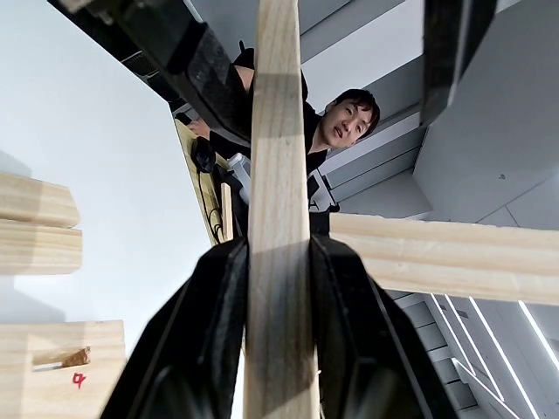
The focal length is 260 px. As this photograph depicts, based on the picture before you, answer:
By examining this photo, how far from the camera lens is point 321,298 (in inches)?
2.89

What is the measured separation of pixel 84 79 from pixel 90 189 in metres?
0.187

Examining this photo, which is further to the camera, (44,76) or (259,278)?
(44,76)

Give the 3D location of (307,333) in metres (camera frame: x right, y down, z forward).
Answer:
(0.008, 0.032, 0.078)

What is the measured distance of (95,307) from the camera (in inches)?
9.60

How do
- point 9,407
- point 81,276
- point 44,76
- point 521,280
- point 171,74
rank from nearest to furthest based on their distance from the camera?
1. point 171,74
2. point 521,280
3. point 9,407
4. point 81,276
5. point 44,76

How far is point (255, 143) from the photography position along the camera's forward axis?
10.2cm

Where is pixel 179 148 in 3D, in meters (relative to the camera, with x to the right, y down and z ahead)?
(-0.203, -0.158, 0.541)

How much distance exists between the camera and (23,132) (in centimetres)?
25.4

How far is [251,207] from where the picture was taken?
94 mm

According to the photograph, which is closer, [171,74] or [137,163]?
[171,74]

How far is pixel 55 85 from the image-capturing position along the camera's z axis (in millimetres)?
317

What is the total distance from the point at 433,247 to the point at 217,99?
0.110 m

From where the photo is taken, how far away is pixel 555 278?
11.4 centimetres

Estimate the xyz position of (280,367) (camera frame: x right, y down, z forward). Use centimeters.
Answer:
(0.1, 4.0, 7.5)

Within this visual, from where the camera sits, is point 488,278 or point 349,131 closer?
point 488,278

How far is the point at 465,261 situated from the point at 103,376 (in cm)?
24.9

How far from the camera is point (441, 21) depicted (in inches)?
2.50

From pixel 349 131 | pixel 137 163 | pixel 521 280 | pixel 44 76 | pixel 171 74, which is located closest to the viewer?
pixel 171 74

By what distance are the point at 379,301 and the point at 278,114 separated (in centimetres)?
8.0

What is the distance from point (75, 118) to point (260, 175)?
1.147 ft

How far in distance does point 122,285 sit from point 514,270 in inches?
12.49

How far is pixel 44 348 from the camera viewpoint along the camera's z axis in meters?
0.173
